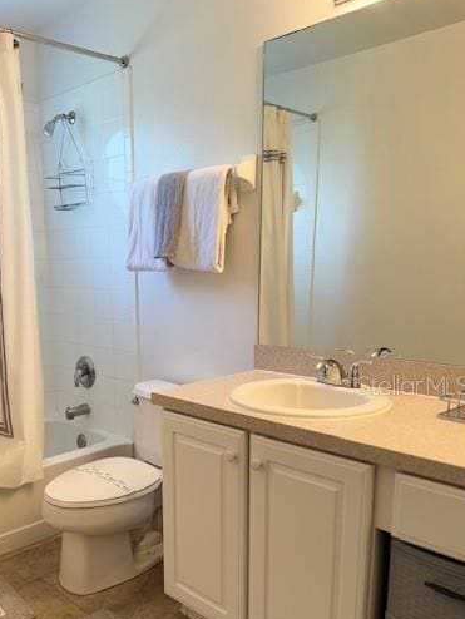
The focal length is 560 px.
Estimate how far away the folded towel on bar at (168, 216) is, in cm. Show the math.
Edges: (174, 171), (161, 259)
Real size ≈ 35.2 cm
Size in the image = √((174 − 161)² + (259 − 171)²) = 89 px
Depth = focal length × real size ÷ size in the image = 560 × 35.2 ÷ 89 = 221.5 cm
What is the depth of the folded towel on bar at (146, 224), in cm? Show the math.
Edges: (139, 183), (147, 271)
Real size ≈ 37.2 cm
Size in the image = √((147 − 139)² + (271 − 183)²) = 88 px
Depth = focal length × real size ÷ size in the image = 560 × 37.2 ÷ 88 = 236.7 cm
